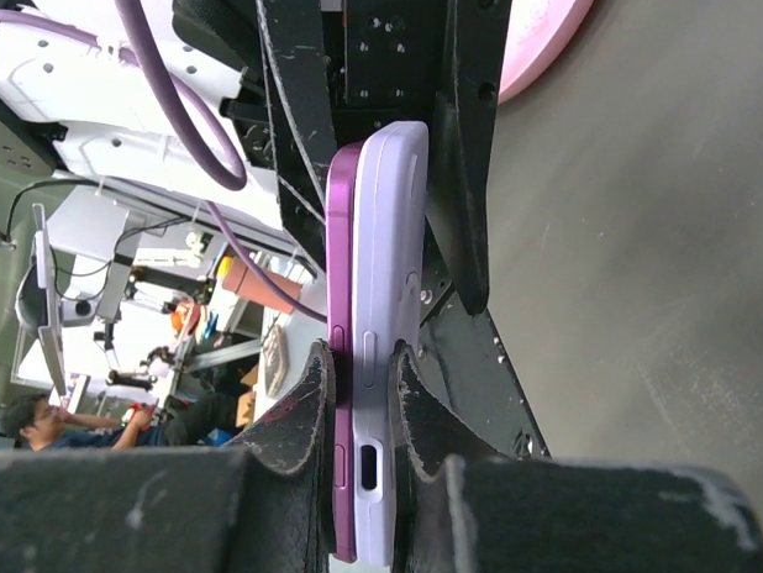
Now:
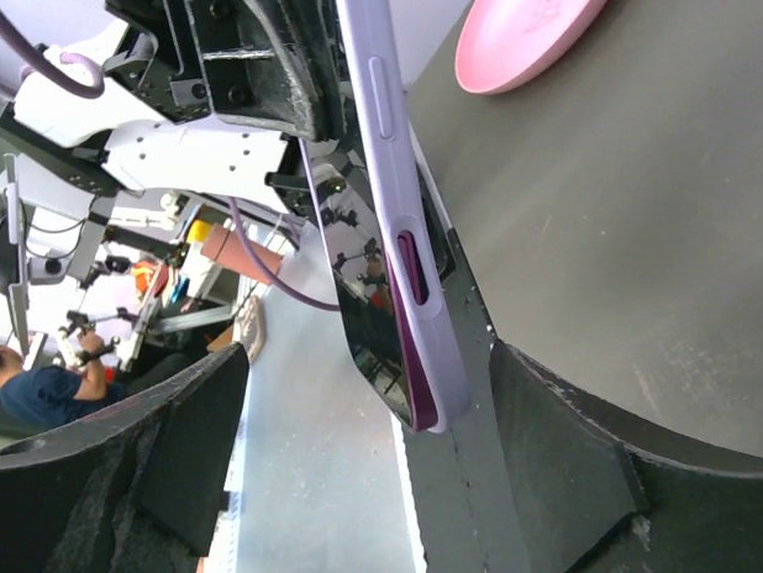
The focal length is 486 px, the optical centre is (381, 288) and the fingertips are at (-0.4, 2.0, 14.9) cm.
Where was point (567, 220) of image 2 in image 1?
[566, 225]
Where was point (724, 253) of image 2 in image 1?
[722, 246]
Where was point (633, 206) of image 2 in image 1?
[630, 205]
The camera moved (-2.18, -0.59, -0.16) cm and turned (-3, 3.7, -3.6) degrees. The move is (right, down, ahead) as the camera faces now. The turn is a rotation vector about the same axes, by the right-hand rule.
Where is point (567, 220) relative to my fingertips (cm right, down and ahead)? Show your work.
In image 1: (566, 225)
Lens distortion: small
Corrected for the turn = (566, 225) rotated by (3, -3.7, 3.6) degrees = (536, 211)
Disparity in x = 536 - 567 = -31 px
Pixels from centre = 536 - 381 = 155 px
Depth = (focal length * move right - pixels from centre * move ahead) / disparity = (486 * (-2.18) - 155 * (-0.16)) / (-31) = (-1059.48 - (-24.8)) / (-31) = -1034.68 / (-31) = 33.4 cm
Right of the camera = (x - centre x) * depth / focal length = (567 - 381) * 33.4 / 486 = 12.8 cm
Down from the camera = (y - centre y) * depth / focal length = (220 - 288) * 33.4 / 486 = -4.7 cm
From the fingertips = (right, down, depth) - fingertips = (12.8, -4.7, 33.4) - (-0.4, 2.0, 14.9) = (13.2, -6.7, 18.5) cm
Is that point where the fingertips would close? no
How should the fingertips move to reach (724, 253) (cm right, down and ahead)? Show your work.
In image 1: (722, 246)
Lens distortion: small
Corrected for the turn = (722, 246) rotated by (3, -3.7, 3.6) degrees = (681, 242)
Disparity in x = 681 - 724 = -43 px
Pixels from centre = 681 - 381 = 300 px
Depth = (focal length * move right - pixels from centre * move ahead) / disparity = (486 * (-2.18) - 300 * (-0.16)) / (-43) = (-1059.48 - (-48)) / (-43) = -1011.48 / (-43) = 23.5 cm
Right of the camera ≈ 16.8 cm
Down from the camera ≈ -1.7 cm
From the fingertips = (right, down, depth) - fingertips = (16.8, -1.7, 23.5) - (-0.4, 2.0, 14.9) = (17.2, -3.7, 8.6) cm
Is that point where the fingertips would close? no
